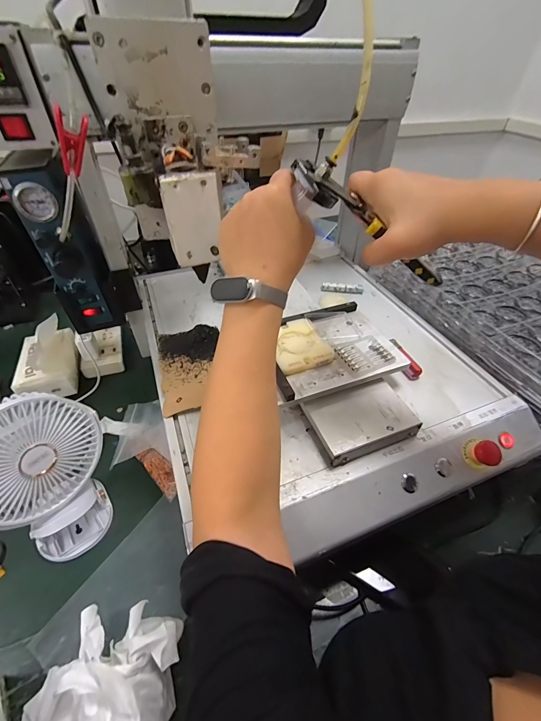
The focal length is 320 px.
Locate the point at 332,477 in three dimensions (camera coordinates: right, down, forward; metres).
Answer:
(0.069, 0.129, 0.351)

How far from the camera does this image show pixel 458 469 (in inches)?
14.90

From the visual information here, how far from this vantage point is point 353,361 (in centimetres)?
41.6

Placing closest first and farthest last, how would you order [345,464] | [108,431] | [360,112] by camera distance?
[360,112] → [345,464] → [108,431]

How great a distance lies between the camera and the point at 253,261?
0.274m

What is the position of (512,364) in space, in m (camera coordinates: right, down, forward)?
(0.334, 0.005, 0.437)

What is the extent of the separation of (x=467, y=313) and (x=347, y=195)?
0.338m

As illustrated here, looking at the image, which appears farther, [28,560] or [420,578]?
[28,560]

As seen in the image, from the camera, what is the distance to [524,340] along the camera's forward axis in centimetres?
46.5

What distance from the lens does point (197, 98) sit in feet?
1.124

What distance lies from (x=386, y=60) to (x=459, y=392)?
509mm

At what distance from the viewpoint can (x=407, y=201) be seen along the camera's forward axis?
261 millimetres

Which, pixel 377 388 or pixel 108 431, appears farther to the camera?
pixel 108 431

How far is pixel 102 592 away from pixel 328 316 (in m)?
0.478

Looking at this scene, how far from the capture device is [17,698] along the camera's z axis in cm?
33.1

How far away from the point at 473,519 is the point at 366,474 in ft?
0.800

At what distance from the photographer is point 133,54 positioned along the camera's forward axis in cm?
30.2

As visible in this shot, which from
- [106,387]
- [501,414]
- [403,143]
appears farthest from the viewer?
[403,143]

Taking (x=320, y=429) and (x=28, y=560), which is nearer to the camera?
(x=320, y=429)

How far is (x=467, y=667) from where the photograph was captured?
18.6cm

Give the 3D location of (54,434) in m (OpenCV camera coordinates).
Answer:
(-0.269, 0.092, 0.395)

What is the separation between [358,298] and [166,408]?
40.7 centimetres

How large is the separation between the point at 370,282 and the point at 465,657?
57.9 cm
